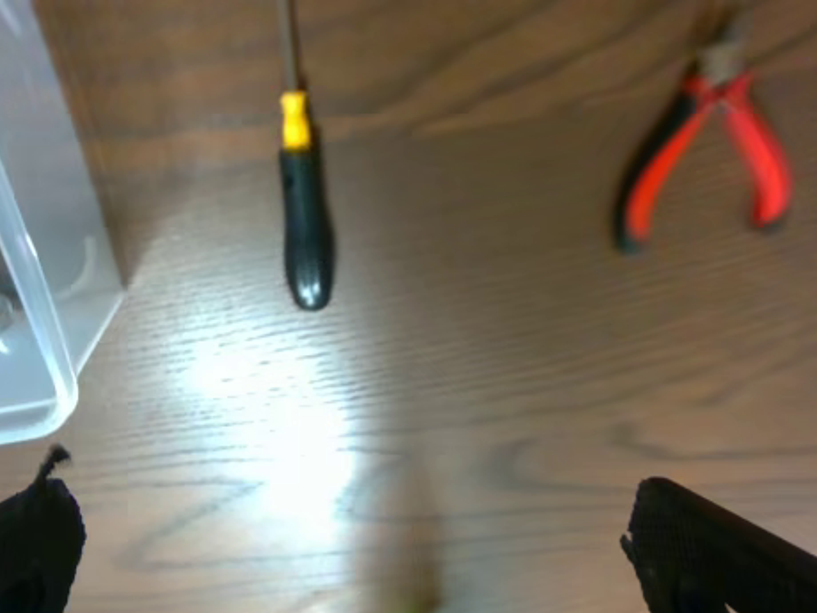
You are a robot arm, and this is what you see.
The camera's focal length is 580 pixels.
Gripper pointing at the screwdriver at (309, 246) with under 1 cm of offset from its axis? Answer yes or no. No.
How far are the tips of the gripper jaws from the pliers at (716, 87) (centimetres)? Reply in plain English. Straight-line range from the fingertips to the pliers at (716, 87): 26.3 cm.
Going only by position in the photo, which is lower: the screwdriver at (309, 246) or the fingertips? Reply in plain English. In the photo, the fingertips appear lower than the screwdriver at (309, 246).
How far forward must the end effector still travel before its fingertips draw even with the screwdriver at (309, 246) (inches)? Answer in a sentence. The gripper's remaining advance to be level with the screwdriver at (309, 246) is 7.1 in.
